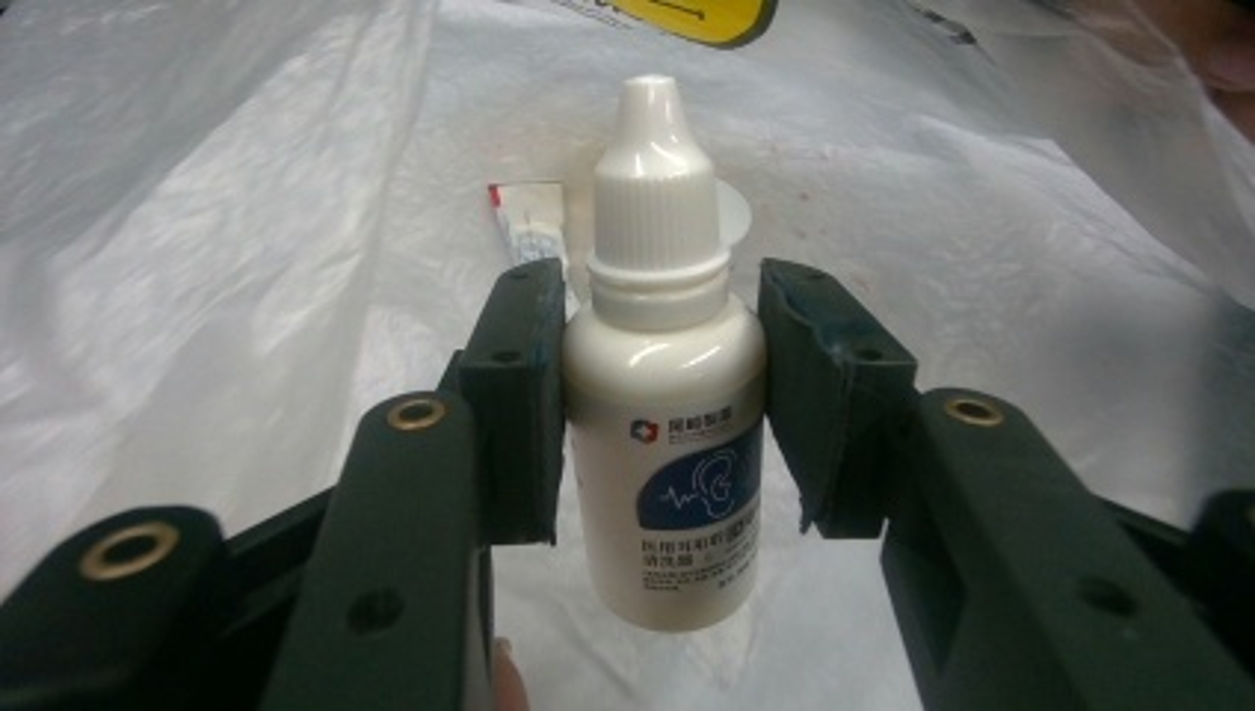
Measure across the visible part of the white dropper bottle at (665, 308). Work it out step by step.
Actual size ≈ 9.1 cm
Opposite edges: (665, 75), (665, 629)
Size in the image = 629 - 75 = 554 px
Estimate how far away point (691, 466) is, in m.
0.100
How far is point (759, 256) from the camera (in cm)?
27.4
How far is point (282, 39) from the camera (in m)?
0.334
